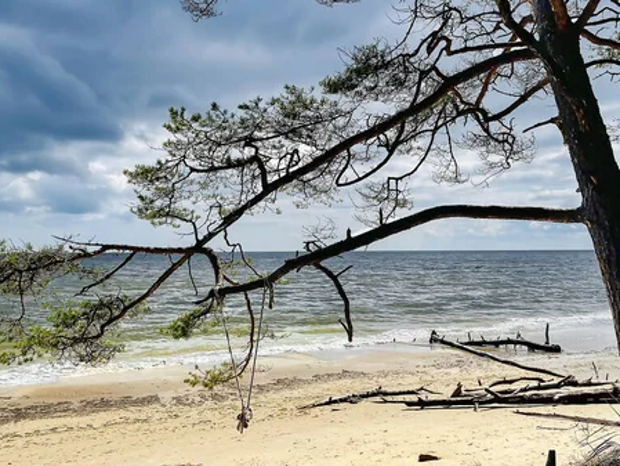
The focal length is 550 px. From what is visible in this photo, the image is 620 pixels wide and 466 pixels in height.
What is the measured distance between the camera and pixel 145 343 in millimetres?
18490

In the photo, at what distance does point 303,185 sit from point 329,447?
3727 millimetres

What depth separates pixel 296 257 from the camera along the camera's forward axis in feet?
13.7

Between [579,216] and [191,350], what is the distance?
15.3 meters

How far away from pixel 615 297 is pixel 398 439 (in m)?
4.46

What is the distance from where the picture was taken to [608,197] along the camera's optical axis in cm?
366

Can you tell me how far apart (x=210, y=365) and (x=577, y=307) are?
2367cm

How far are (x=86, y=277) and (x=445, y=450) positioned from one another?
435 centimetres

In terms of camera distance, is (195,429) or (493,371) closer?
(195,429)

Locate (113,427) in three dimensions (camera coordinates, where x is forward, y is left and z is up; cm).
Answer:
(1042, 372, -369)

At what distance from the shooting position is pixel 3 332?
528 cm

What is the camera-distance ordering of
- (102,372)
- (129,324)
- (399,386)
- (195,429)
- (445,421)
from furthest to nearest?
(129,324) > (102,372) > (399,386) > (195,429) > (445,421)

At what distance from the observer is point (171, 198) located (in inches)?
215

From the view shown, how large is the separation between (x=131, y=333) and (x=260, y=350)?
5.18 meters

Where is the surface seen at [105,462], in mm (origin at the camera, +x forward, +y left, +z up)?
(8206, 3052, -3423)

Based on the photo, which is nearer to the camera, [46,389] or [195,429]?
[195,429]

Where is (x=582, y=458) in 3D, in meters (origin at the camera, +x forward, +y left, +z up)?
(4.57, -2.26, -1.87)

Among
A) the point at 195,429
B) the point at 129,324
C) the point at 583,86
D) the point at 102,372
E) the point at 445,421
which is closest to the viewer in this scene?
the point at 583,86

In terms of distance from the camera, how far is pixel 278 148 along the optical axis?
5.47 m

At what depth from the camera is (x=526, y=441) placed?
606 centimetres

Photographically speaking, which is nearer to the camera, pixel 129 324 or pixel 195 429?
pixel 195 429

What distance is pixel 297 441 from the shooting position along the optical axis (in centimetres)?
805

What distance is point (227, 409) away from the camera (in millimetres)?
11549
